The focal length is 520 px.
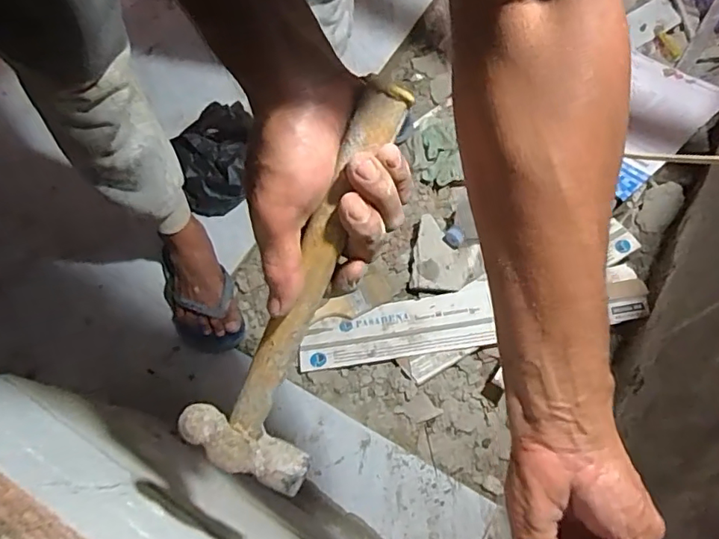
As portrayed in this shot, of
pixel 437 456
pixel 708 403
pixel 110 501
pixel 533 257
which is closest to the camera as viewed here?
pixel 533 257

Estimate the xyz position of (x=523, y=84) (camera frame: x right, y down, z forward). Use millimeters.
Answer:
(81, -91, 250)

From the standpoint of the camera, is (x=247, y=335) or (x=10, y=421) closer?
(x=10, y=421)

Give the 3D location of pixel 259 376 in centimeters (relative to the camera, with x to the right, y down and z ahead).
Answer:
(-6.4, 7.0, 34.3)

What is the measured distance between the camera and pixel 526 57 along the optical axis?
0.808 ft

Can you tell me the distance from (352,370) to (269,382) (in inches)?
23.47

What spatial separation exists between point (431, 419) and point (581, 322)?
64.4 centimetres

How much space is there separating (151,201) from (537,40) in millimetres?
675

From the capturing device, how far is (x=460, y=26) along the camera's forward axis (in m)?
0.282

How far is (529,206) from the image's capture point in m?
0.264

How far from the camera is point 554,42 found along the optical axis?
24.0 centimetres

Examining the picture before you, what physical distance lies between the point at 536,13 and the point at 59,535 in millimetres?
306

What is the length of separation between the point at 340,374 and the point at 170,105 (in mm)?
691

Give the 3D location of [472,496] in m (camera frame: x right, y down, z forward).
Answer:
(0.184, 0.368, 0.829)

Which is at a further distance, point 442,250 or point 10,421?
point 442,250

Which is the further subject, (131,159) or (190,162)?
(190,162)

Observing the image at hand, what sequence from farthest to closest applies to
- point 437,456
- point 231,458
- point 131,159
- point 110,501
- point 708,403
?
point 437,456, point 131,159, point 708,403, point 110,501, point 231,458

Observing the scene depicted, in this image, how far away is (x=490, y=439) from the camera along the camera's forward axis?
2.835 ft

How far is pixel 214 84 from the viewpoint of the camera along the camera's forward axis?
4.000 ft

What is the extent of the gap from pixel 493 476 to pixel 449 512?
9.6 centimetres

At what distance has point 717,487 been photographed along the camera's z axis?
378mm

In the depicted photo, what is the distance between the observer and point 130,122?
2.329 feet

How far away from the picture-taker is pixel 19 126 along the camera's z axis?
114.3cm
